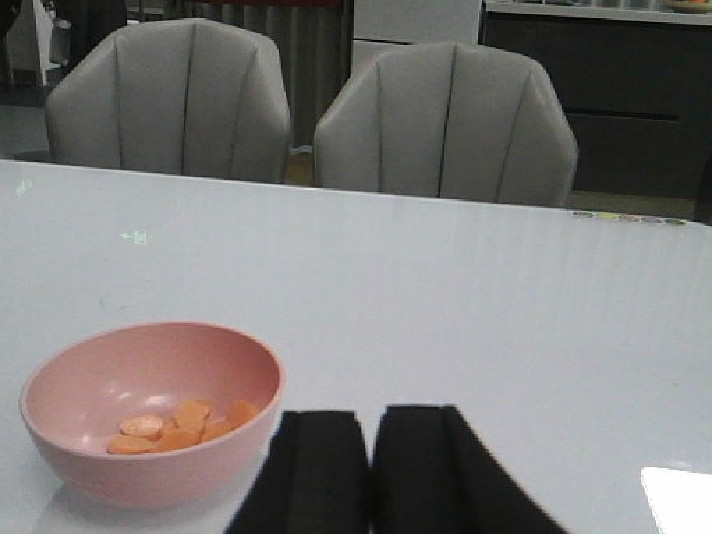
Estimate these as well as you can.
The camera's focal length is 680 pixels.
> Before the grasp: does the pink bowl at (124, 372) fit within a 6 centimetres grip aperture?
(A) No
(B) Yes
(A)
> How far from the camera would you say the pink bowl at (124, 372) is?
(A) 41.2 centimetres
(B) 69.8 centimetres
(A)
